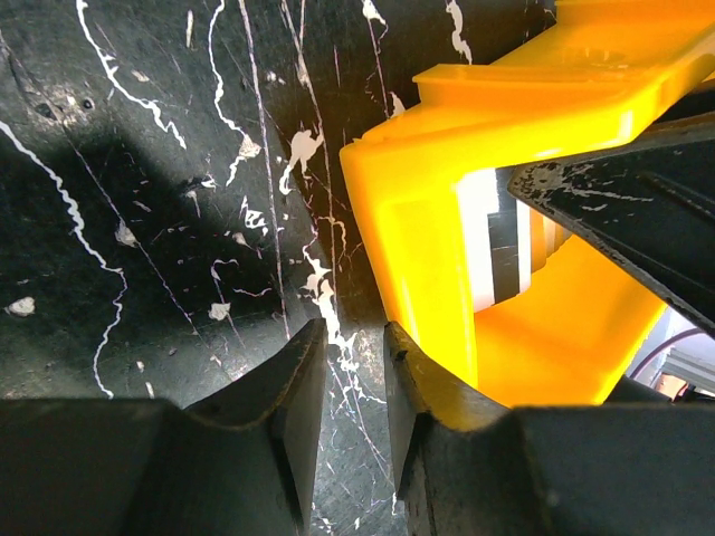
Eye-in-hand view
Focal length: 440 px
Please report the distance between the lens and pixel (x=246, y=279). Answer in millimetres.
About 136 mm.
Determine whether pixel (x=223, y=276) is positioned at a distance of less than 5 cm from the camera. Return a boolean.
false
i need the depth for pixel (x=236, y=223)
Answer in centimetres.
Close to 12.7 cm.
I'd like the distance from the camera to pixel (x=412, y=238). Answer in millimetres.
Approximately 117 mm.
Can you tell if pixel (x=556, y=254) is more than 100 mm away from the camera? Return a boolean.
true
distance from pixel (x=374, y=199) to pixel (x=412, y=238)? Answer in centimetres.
1.5 cm
